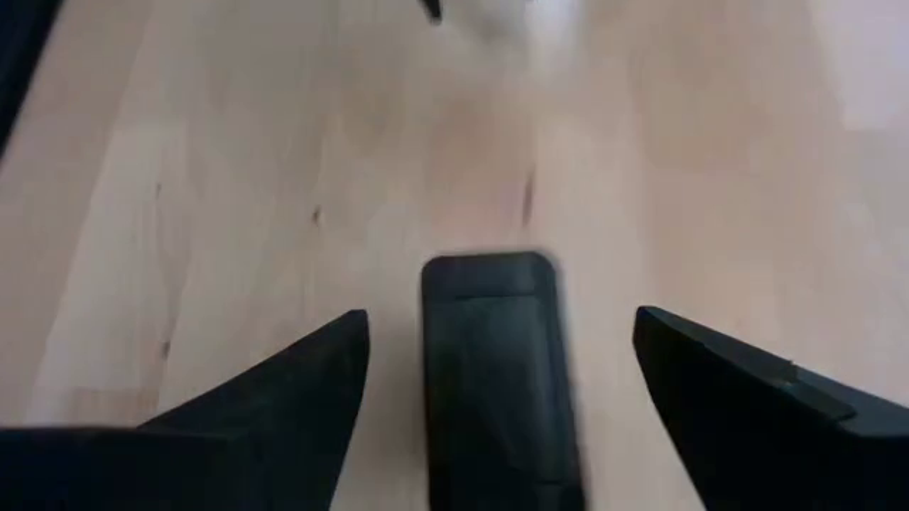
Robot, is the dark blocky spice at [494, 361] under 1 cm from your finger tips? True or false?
false

